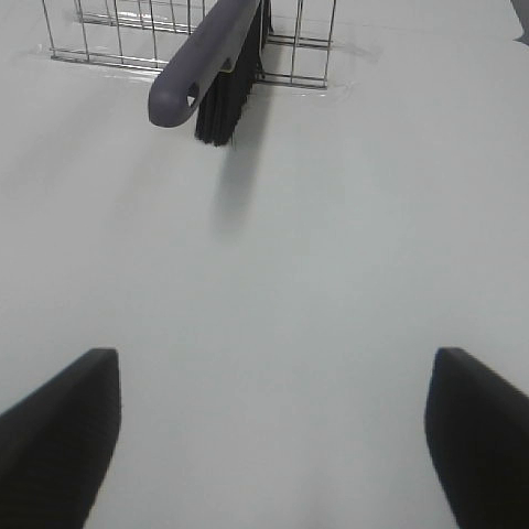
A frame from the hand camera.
<question>Aligning with the brush handle @ <177, 104>. Lateral correction? Vertical correction? Report lengths in inches. Return JSON. Use signs: + is right and up.</question>
<answer>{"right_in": -1.6, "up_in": 1.7}</answer>
<question>Tell me how far into the scene the brush handle @ <177, 104> sits, measured from the camera. Report lengths in inches. Return JSON.</question>
<answer>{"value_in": 9.6}</answer>
